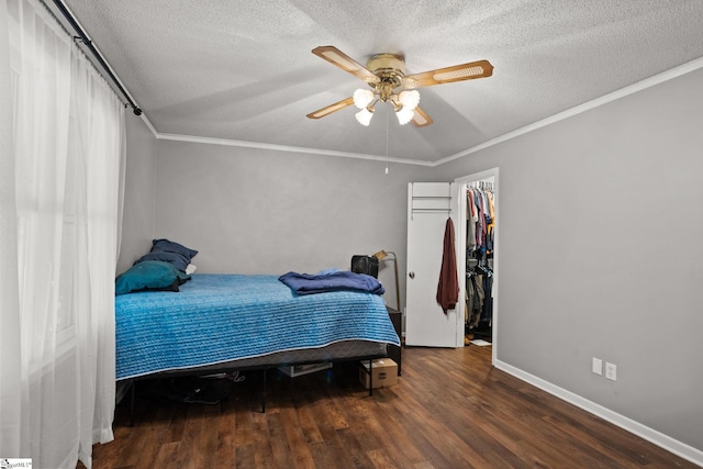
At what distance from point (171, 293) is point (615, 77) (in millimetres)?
3513

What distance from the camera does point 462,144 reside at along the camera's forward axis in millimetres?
4148

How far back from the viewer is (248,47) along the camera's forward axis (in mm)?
2160

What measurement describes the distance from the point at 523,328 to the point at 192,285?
3.15 m

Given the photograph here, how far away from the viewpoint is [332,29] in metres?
1.94

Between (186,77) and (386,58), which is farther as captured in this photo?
(186,77)

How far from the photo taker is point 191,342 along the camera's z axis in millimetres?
2396

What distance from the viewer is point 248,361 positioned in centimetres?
257

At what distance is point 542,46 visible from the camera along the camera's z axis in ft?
6.82

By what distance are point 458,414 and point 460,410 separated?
84 mm

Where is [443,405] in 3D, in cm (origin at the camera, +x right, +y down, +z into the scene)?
(72, 135, 277)

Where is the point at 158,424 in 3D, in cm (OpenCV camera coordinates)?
(-132, 130, 240)

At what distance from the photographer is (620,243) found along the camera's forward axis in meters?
2.62

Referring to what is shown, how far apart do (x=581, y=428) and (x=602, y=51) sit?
2.50 meters

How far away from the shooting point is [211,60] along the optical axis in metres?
2.35

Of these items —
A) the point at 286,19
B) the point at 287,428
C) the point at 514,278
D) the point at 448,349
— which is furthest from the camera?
the point at 448,349

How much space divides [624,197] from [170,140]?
4.42 metres

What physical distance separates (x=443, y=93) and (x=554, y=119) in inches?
45.2

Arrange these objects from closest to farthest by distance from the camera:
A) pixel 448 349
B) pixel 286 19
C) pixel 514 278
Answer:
pixel 286 19
pixel 514 278
pixel 448 349

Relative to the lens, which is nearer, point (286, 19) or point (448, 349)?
point (286, 19)

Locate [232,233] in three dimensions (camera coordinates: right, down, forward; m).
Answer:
(-1.44, -0.01, 4.25)

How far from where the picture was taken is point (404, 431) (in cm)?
238
